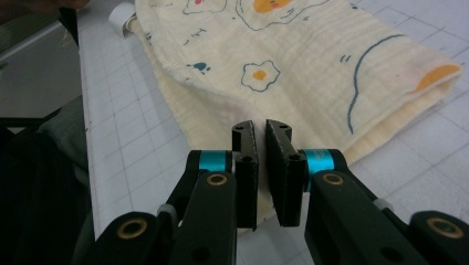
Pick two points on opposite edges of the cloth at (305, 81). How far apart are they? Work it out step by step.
Real size ≈ 18.5 cm
Endpoints: (158, 81), (454, 81)
Apparent size = 454 - 158 = 296 px
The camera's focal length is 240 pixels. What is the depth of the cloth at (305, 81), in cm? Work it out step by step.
Depth = focal length · real size / apparent size = 240 · 18.5 / 296 = 15.0 cm
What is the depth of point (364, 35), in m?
0.139
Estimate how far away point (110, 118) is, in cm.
19.6
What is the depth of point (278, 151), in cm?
8.5
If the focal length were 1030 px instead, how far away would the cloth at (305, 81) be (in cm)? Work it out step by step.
Depth = focal length · real size / apparent size = 1030 · 18.5 / 296 = 64.4 cm
